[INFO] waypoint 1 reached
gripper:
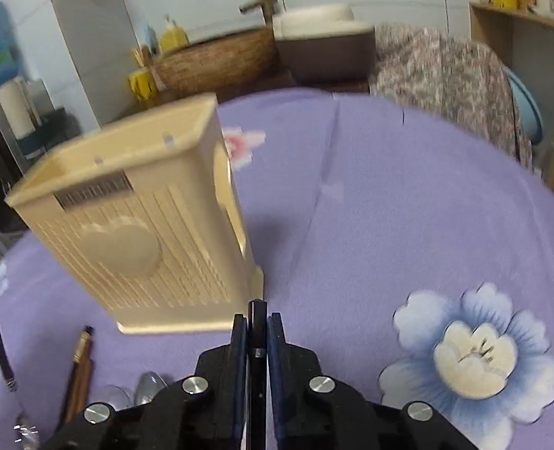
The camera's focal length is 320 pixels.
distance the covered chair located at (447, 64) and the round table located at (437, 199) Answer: 0.50 meters
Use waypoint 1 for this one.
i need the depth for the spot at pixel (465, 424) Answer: 0.14 meters
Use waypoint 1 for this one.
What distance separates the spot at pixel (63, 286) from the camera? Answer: 0.31 meters
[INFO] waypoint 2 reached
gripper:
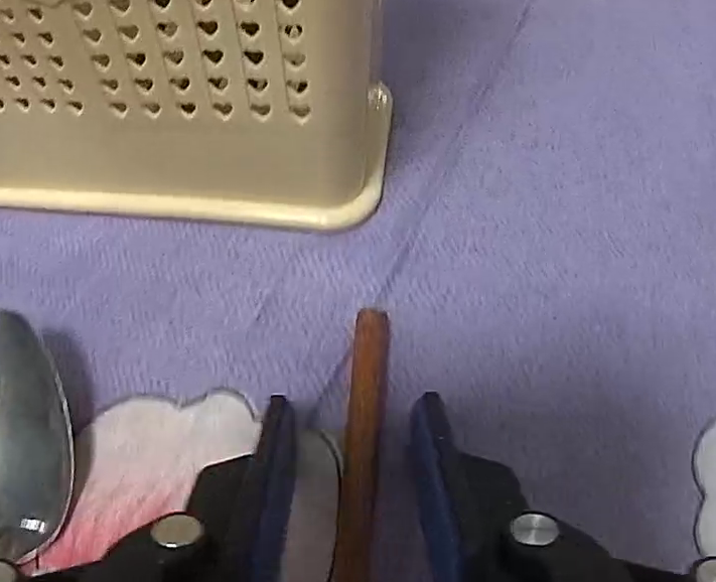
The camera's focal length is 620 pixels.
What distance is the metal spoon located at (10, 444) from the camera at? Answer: 0.11 meters
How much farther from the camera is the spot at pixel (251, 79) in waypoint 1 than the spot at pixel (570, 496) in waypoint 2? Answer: 0.66 meters
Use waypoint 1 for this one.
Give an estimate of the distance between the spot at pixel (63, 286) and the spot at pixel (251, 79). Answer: 0.68 meters
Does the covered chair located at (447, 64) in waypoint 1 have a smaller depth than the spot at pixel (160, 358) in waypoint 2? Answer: no
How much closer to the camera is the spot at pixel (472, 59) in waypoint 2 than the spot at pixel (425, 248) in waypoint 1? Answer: 0.06 meters
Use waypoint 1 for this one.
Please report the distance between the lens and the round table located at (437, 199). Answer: 0.30 meters
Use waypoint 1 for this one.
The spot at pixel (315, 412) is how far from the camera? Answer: 0.07 meters
